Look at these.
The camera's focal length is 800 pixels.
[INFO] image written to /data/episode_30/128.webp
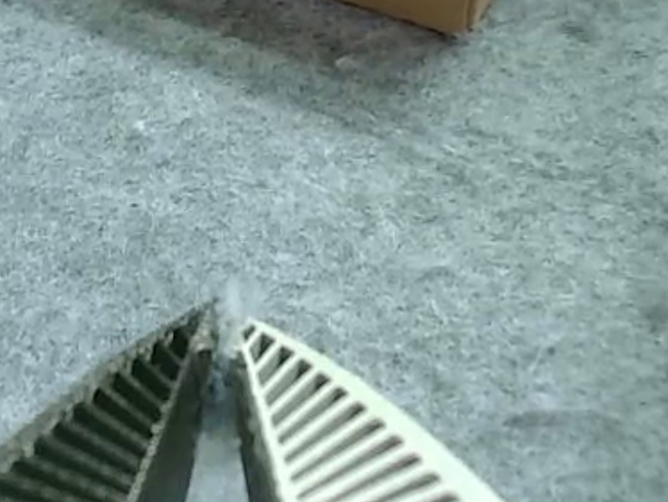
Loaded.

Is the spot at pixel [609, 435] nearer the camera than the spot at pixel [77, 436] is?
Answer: no
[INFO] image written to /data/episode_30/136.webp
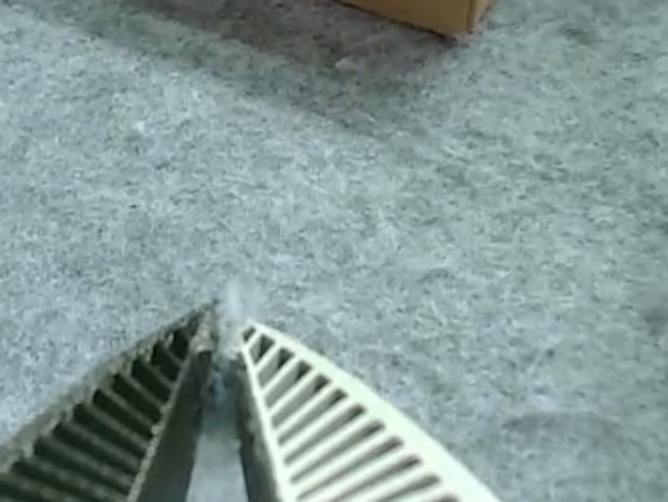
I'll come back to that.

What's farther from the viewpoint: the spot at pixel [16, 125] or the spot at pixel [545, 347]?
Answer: the spot at pixel [16, 125]
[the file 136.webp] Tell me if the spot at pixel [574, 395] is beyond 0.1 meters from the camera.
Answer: yes
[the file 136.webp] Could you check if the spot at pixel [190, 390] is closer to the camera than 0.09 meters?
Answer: no
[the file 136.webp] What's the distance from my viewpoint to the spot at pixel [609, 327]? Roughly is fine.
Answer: 0.20 meters
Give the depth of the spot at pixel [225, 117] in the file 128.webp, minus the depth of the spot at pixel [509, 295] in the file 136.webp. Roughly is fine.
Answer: 0.03 meters
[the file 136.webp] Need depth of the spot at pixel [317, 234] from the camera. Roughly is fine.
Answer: 0.21 meters
